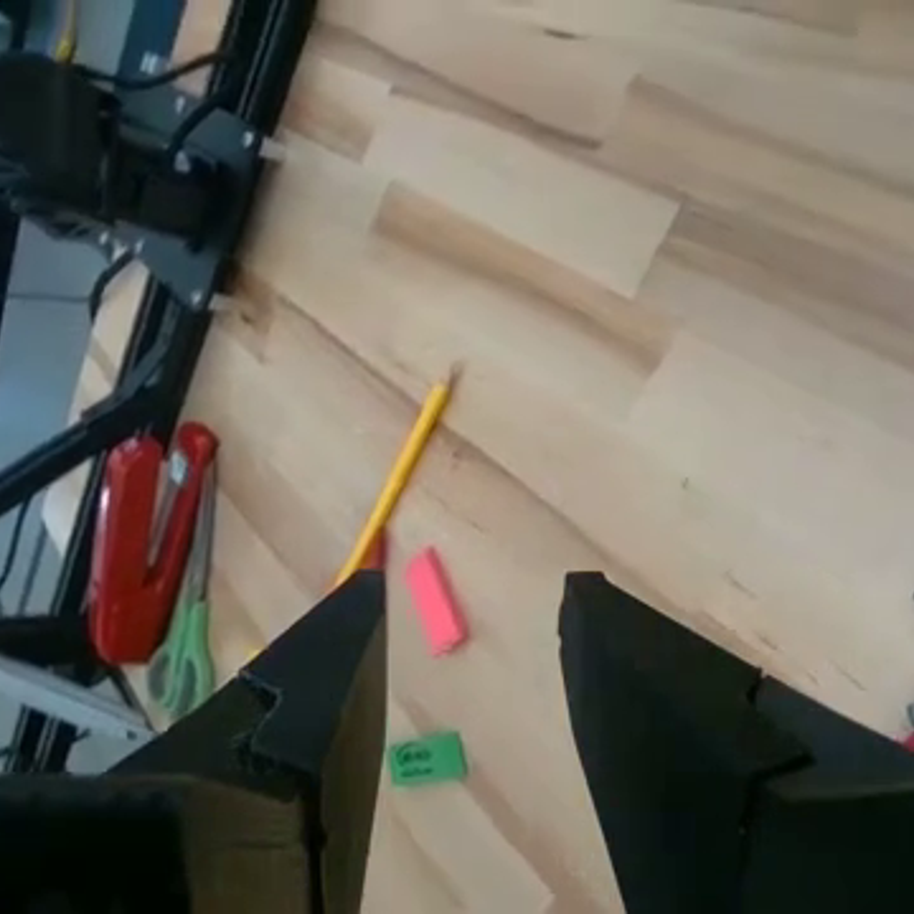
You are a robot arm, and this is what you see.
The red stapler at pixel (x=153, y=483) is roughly 0.063 m across.
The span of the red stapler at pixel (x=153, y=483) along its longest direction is 0.156 m.
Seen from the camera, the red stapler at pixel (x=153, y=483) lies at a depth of 0.556 m.
